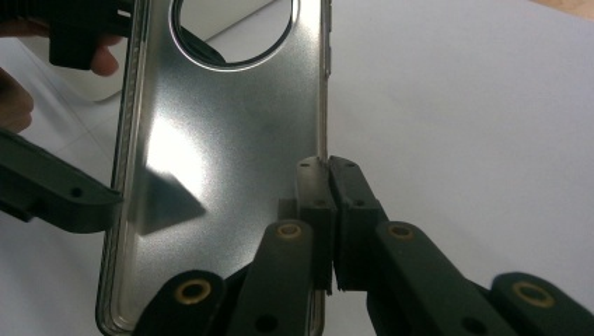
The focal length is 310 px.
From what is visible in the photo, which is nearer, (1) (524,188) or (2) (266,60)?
(2) (266,60)

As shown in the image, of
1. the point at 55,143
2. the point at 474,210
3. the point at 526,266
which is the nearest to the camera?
the point at 526,266

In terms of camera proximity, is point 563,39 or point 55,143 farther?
point 563,39

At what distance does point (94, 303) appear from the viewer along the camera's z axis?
0.184m

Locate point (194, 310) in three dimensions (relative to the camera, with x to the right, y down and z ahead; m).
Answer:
(-0.016, 0.022, 0.048)

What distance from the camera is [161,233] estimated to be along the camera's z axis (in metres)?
0.096

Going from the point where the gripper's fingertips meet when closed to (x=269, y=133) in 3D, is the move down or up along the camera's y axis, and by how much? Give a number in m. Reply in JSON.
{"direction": "up", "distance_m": 0.018}

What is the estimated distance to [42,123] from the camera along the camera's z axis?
26.6cm

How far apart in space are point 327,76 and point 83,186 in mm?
88

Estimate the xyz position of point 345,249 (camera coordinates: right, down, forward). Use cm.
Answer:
(1.2, 2.0, 7.4)

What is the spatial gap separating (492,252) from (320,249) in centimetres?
15.7

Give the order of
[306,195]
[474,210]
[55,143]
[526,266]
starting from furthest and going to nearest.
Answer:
[55,143] → [474,210] → [526,266] → [306,195]

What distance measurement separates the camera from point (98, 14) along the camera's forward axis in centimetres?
15.6

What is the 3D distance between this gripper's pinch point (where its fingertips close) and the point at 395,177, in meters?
0.118

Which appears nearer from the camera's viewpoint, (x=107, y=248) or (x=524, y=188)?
(x=107, y=248)

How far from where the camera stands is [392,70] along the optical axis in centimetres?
26.9

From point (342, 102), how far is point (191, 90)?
0.168m

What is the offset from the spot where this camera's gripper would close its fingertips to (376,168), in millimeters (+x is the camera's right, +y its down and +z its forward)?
(48, -6, 105)

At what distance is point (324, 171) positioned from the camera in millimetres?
92

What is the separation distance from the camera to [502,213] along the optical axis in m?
0.193

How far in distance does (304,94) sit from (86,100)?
0.266m

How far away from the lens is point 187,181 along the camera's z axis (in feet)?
0.323

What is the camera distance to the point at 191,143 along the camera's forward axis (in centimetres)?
10.1

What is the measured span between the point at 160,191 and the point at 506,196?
0.684 feet

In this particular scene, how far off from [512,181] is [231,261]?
200 mm

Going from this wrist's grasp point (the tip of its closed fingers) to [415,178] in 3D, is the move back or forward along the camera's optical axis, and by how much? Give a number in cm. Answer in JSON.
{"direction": "forward", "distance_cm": 9.9}

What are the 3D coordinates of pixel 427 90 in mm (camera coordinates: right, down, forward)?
(110, -65, 253)
